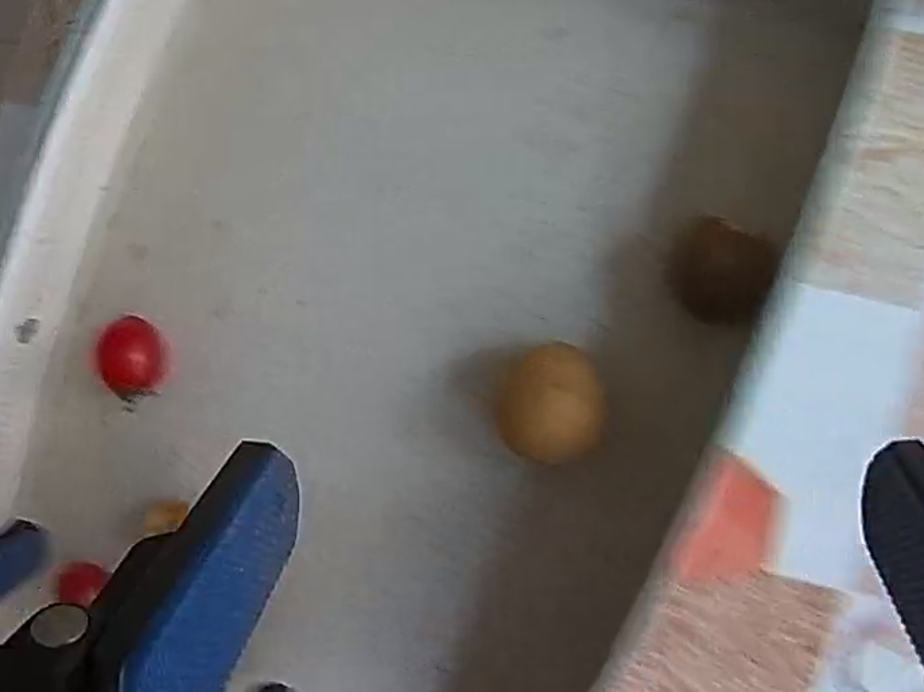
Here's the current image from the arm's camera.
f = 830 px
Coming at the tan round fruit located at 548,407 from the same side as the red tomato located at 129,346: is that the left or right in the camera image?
Left.
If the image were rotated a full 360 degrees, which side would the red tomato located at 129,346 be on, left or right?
Left.
